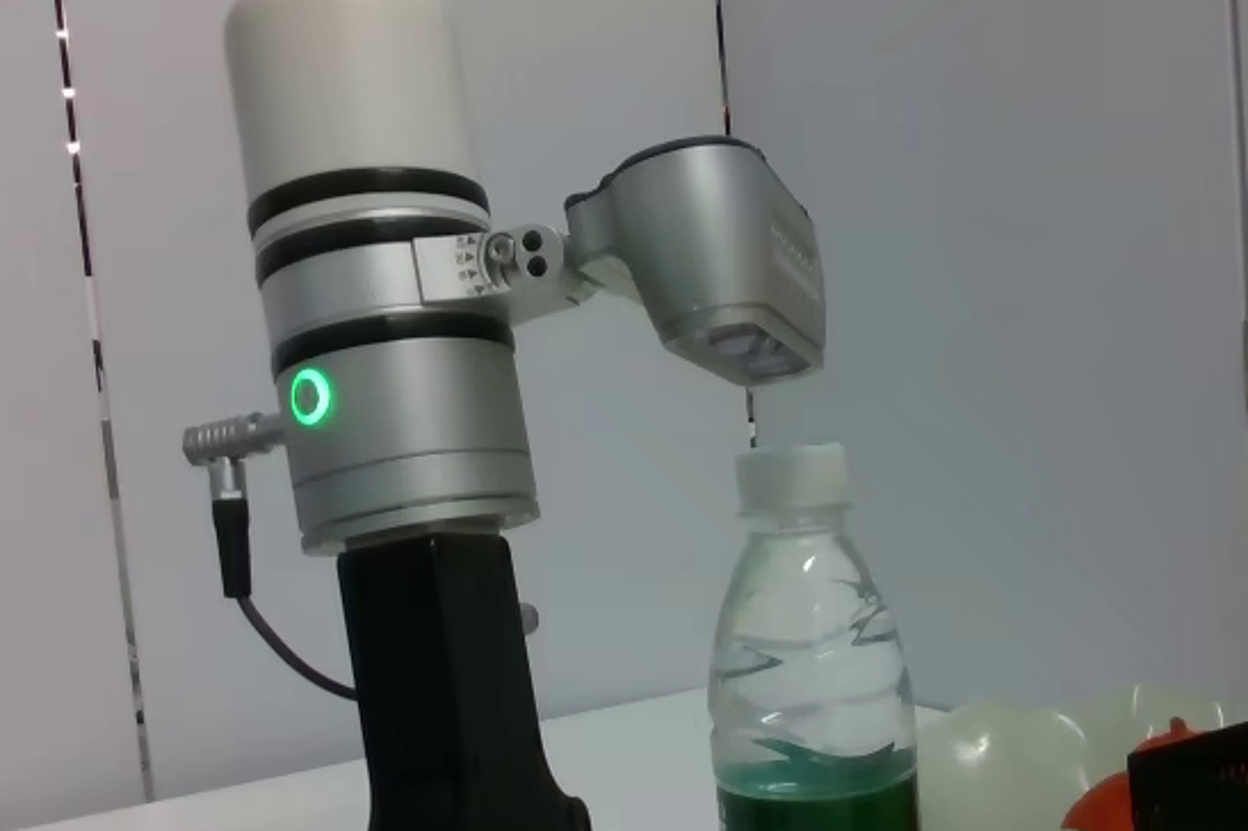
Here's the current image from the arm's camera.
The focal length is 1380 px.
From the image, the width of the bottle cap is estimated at 1.7 cm.
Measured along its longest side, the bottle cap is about 3.1 cm.
